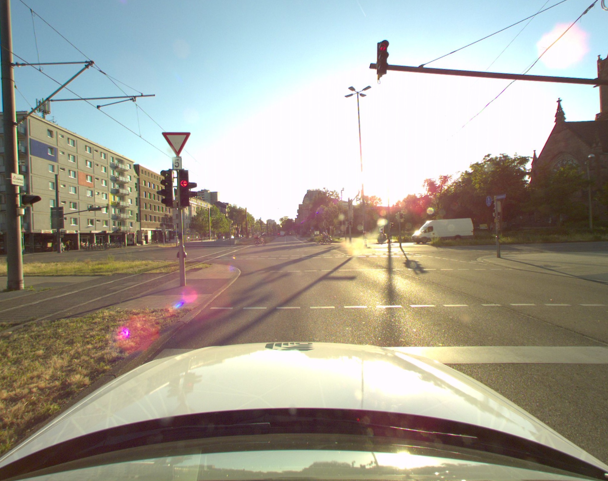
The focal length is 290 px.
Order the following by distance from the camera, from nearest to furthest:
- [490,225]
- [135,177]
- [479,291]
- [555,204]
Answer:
[479,291], [555,204], [490,225], [135,177]

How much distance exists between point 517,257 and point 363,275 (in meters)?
11.3

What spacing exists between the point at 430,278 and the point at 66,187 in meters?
59.8

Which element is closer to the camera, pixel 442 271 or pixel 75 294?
pixel 75 294

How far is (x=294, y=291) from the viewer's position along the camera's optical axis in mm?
7732

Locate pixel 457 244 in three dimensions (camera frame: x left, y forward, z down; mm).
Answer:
(-13703, 27215, 306)

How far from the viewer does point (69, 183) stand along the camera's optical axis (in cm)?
4816

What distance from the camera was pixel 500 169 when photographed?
139 ft

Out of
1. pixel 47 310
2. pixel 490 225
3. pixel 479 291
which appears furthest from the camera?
pixel 490 225

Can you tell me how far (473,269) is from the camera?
40.0 feet

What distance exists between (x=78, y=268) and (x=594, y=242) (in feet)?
123

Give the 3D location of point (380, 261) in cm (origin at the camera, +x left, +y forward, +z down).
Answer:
(-383, 1508, 105)

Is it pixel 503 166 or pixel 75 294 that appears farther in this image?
pixel 503 166

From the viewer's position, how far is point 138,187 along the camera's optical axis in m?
71.6

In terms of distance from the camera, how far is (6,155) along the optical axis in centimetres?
822

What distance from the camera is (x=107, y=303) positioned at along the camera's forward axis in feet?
21.5

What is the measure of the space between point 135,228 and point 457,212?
258 feet

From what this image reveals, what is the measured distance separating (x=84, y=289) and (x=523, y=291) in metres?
12.6

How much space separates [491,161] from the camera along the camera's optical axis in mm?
44550

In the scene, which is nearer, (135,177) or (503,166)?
(503,166)

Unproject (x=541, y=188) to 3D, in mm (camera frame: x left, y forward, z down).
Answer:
(-35680, 46130, -7764)

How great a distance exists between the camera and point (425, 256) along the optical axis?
18113mm

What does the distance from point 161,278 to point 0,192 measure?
163 ft
